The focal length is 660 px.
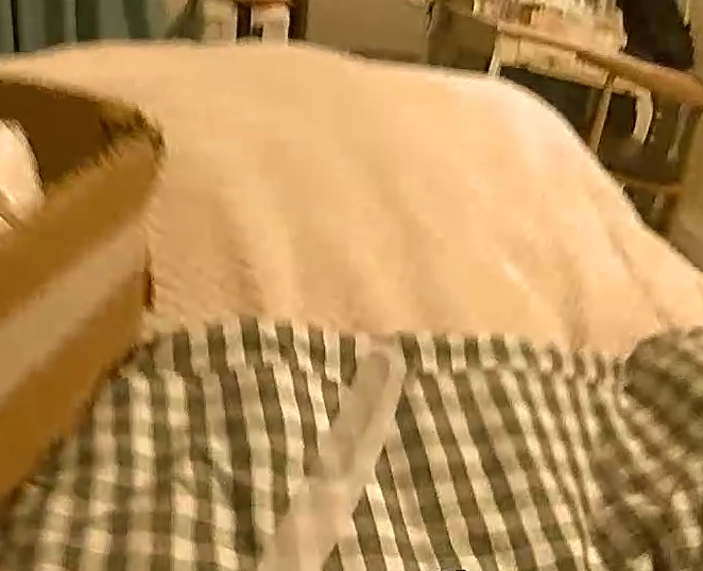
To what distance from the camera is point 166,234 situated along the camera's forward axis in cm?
39.8

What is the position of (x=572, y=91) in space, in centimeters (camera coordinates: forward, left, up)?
(219.0, -82.5, 69.3)

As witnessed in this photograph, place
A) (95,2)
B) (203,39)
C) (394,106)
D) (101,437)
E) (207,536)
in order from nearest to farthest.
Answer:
(207,536)
(101,437)
(394,106)
(203,39)
(95,2)

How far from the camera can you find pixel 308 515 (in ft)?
0.890

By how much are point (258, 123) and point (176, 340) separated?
0.231 meters

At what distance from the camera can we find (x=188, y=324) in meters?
0.351

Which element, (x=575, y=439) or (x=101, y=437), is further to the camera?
(x=575, y=439)

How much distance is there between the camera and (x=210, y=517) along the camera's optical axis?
0.846 ft

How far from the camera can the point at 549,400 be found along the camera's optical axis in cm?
35.4

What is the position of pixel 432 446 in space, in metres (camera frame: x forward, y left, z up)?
(0.317, -0.042, -0.077)

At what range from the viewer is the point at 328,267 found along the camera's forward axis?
415 millimetres

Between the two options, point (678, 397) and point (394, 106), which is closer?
point (678, 397)

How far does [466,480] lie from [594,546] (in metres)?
0.076

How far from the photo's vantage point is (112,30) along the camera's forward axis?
2.082 meters

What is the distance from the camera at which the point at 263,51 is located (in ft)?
2.046

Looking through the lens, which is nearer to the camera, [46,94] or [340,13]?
[46,94]

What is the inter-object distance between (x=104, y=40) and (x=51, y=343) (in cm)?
218.8

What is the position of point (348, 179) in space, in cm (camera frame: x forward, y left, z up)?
(49.1, 0.0, 7.9)

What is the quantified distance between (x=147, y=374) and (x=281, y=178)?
196 millimetres

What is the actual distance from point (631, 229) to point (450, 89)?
237 mm

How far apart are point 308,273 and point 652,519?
0.246 m

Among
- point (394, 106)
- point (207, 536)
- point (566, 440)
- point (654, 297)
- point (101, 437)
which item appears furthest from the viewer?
point (394, 106)

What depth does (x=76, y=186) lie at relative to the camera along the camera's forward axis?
0.211m
